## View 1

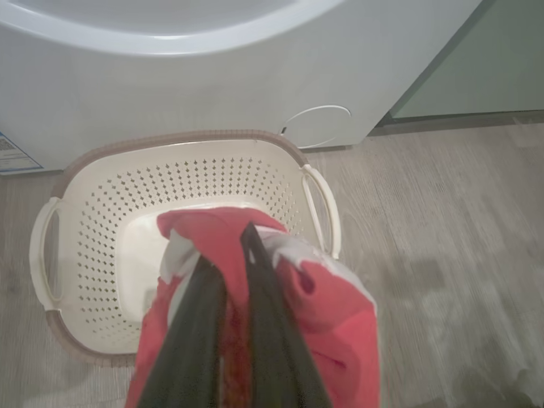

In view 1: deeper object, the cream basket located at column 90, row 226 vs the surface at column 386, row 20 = the cream basket located at column 90, row 226
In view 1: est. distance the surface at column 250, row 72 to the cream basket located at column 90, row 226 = 28.5 cm
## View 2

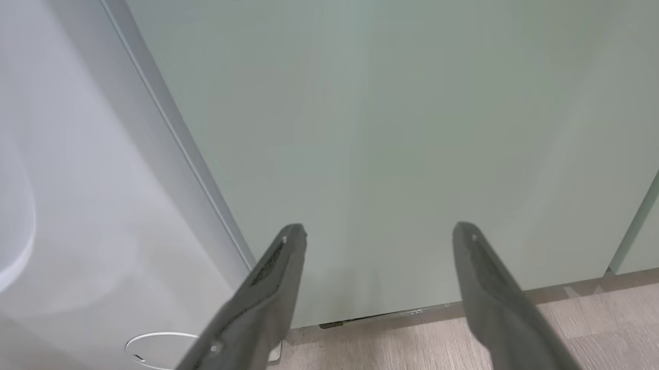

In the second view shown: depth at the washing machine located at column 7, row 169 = 31.6 cm
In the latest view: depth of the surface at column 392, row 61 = 26.3 cm
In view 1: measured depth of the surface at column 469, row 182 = 61.0 cm
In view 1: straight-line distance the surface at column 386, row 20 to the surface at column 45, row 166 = 49.9 cm
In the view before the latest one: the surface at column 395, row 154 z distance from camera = 60.0 cm
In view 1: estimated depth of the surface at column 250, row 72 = 32.0 cm
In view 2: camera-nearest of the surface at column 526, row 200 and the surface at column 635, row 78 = the surface at column 635, row 78
